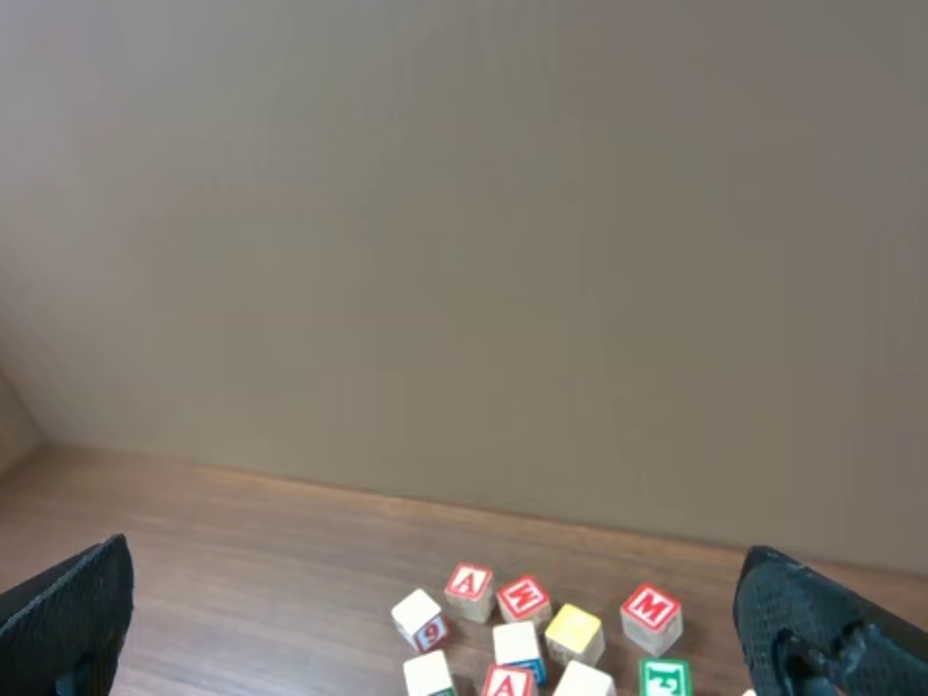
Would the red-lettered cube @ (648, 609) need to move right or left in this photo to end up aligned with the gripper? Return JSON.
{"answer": "left"}

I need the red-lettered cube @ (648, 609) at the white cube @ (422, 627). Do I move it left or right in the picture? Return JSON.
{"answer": "left"}

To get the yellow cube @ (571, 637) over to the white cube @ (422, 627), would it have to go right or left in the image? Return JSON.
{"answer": "left"}

